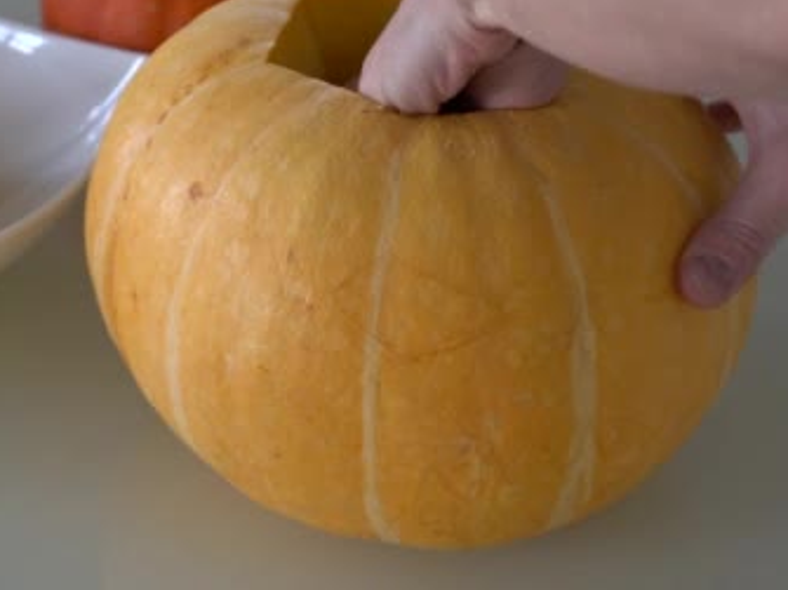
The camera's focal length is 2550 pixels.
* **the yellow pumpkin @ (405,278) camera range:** 96 centimeters.
